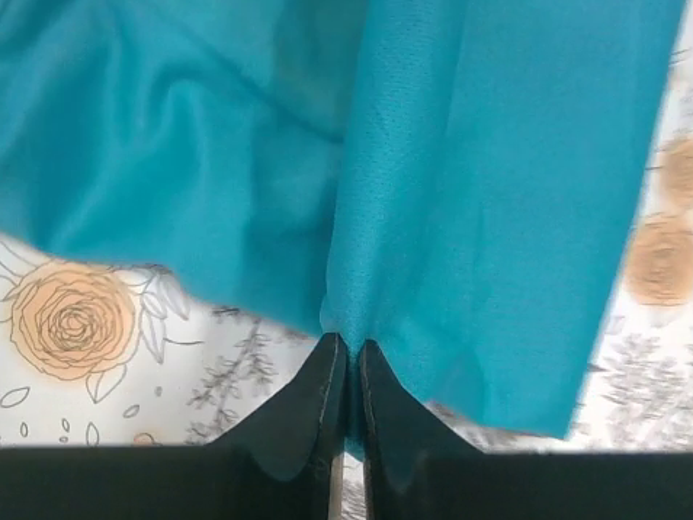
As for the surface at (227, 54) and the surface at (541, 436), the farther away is the surface at (541, 436).
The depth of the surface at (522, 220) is 21.6 centimeters.
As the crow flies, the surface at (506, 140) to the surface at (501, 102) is 1.4 centimeters.
